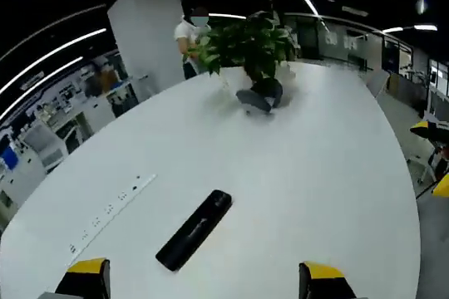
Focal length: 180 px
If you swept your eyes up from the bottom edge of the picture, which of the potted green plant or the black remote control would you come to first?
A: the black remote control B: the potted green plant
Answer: A: the black remote control
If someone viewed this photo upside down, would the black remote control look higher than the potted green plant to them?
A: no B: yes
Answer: B: yes
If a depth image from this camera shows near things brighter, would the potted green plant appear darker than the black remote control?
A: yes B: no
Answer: A: yes
